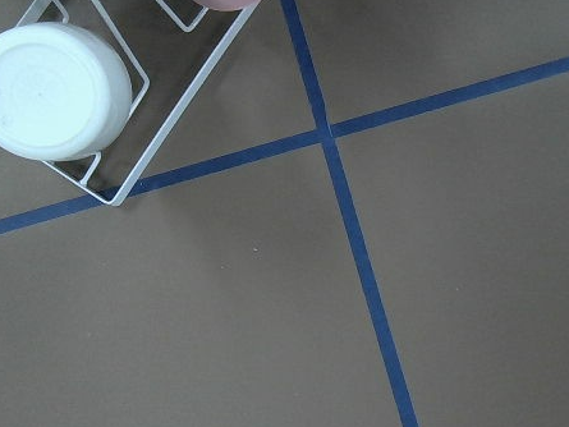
[request] Point (228, 114) is how far from the camera?
[reply] Roughly 410 millimeters
[request] The cup rack located at (177, 113) is how far from the camera?
[reply] Roughly 410 millimeters
[request] Point (271, 81) is how far from the camera?
[reply] Roughly 410 millimeters
[request] Point (313, 353) is how far from the camera?
[reply] Roughly 389 millimeters
